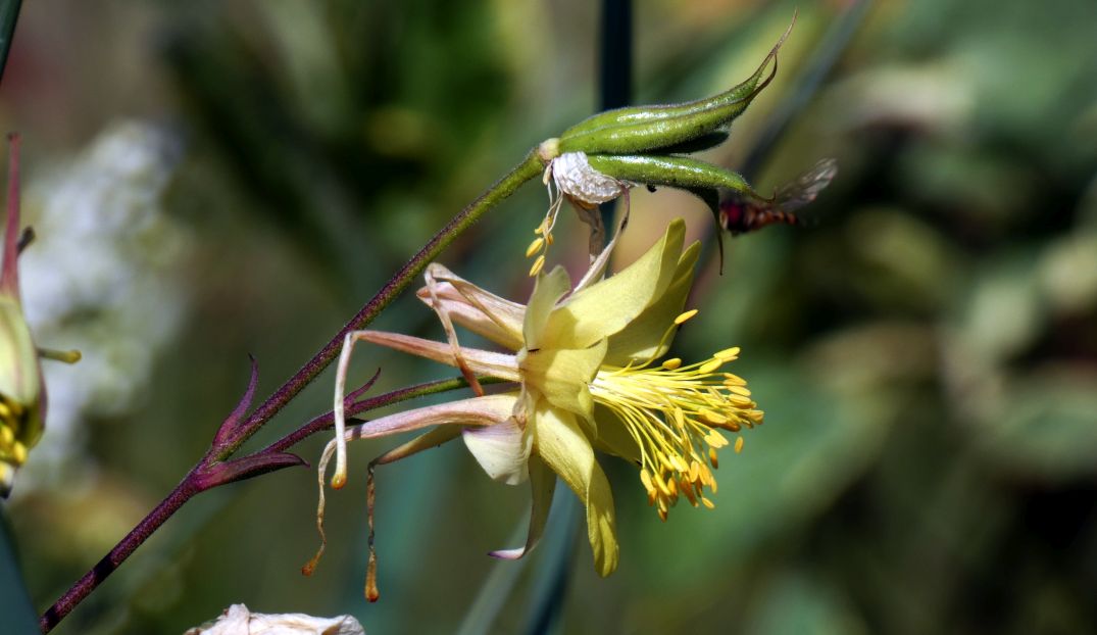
> Tell me how long the yellow stamen cluster at pixel [678, 422] is, end to end. A rough figure will do.
2cm end to end.
> Give the true size of the yellow petal at pixel [580, 477] along its longest axis. A rough figure will do.
I'd say 2cm.
> What's the z-distance of the yellow petal at pixel [580, 477] from the camera? A rough figure will do.
Its depth is about 18cm.
